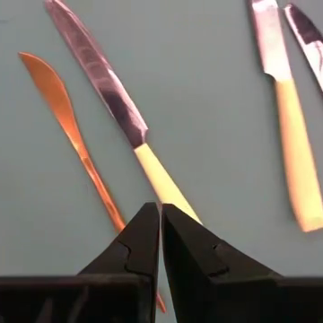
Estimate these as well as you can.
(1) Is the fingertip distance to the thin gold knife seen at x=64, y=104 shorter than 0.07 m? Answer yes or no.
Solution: no
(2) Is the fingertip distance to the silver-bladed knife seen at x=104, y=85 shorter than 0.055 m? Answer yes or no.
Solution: no
